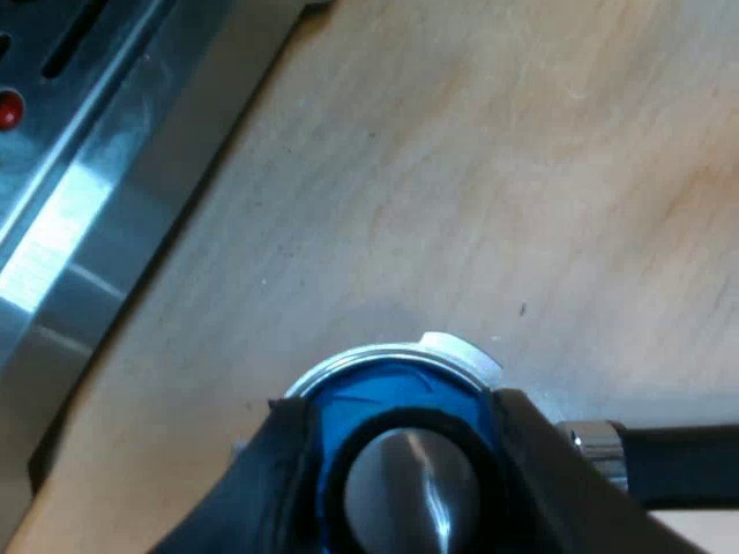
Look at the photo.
**Estimate how far the blue tamper near <358, 404> lies from the wooden table near <520, 173> in the physical scene. Answer in centimetres.**
Around 11.4 cm, point to point.

**Relative to the blue tamper near <358, 404>, how far back does the point at <654, 392> sit? Answer in centimetres.**
6.6 cm more distance.

**What is the Euclidean distance between the point at <654, 392> and the point at <685, 98>? Answer in centimetres.**
Best guess: 9.8 cm.

**How far would I have to move to get from the point at <698, 262> to the point at <159, 305> in a straight line? Answer in centimetres.**
~16.9 cm

**From the point at <666, 499>, how far is the point at <248, 214>? Answer in centimetres.**
Roughly 14.6 cm in a straight line.

**How far does the wooden table near <520, 173> lie from the point of view of this shot? Answer in centimetres.**
Maybe 22.7 cm.

